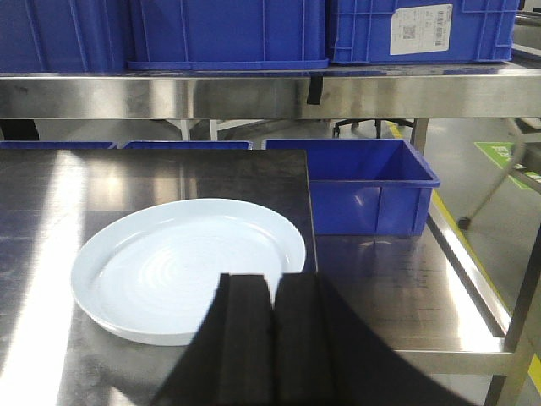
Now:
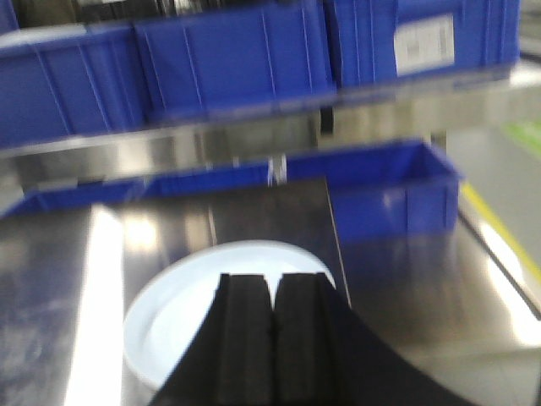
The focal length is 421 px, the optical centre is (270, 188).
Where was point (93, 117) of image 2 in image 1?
[72, 59]
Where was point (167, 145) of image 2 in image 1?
[146, 94]
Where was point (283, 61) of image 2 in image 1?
[278, 30]
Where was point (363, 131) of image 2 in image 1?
[351, 105]
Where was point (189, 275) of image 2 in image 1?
[153, 220]
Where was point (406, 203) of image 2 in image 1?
[379, 198]
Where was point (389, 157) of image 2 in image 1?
[368, 153]
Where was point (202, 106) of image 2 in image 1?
[188, 63]
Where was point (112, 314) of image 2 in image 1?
[64, 250]
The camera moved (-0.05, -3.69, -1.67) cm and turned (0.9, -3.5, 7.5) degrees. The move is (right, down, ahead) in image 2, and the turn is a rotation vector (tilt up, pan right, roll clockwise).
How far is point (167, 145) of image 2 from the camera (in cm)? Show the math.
In image 1: (146, 94)
Lens distortion: small
With the camera's turn undone = (146, 94) rotated by (-0.9, 3.5, -7.5) degrees = (163, 117)
Parallax in y = 117 − 145 = -28 px
Pixels from centre = 117 − 188 = -71 px
Depth = (focal length × move down − pixels from centre × move ahead) ÷ parallax = (421 × (-3.69) − (-71) × (-1.67)) ÷ (-28) = (-1553.49 − 118.57) ÷ (-28) = -1672.06 ÷ (-28) = 59.7 cm
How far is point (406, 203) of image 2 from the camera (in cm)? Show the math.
In image 1: (379, 198)
Lens distortion: small
With the camera's turn undone = (379, 198) rotated by (-0.9, 3.5, -7.5) degrees = (408, 189)
Parallax in y = 189 − 203 = -14 px
Pixels from centre = 189 − 188 = 1 px
Depth = (focal length × move down − pixels from centre × move ahead) ÷ parallax = (421 × (-3.69) − 1 × (-1.67)) ÷ (-14) = (-1553.49 − (-1.67)) ÷ (-14) = -1551.82 ÷ (-14) = 110.8 cm
